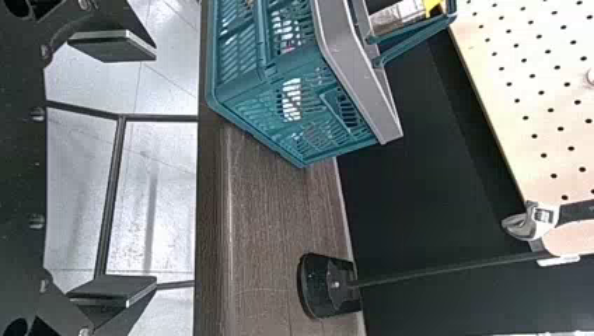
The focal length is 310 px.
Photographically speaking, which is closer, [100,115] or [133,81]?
[100,115]

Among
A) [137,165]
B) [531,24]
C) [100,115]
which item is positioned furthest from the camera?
[137,165]

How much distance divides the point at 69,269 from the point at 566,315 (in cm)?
106.8

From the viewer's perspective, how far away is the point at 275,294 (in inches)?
11.33

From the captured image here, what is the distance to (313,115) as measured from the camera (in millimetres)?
322

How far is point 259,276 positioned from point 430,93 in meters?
0.42

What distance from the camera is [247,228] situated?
279 mm

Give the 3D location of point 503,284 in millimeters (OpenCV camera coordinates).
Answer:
(266, 156, 398)

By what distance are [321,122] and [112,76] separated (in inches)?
43.55

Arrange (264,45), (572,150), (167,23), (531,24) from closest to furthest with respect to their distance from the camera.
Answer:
(264,45), (572,150), (531,24), (167,23)

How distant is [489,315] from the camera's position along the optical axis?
39.8 cm

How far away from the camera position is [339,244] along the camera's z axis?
1.563 feet

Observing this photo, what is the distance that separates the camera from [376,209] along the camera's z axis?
51.0 centimetres

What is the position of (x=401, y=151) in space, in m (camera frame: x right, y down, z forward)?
(0.168, -0.025, 0.514)

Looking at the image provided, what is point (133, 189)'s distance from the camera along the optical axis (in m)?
1.05

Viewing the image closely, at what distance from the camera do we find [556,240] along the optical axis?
354mm

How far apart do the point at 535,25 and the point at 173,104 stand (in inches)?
51.74

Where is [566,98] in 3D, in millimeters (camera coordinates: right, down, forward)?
(358, -92, 408)

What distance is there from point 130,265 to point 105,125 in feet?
1.60

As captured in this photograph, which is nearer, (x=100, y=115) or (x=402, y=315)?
(x=402, y=315)

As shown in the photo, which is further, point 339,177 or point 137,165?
point 137,165

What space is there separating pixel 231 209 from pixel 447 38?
48.7 cm

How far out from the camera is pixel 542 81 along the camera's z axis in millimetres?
427
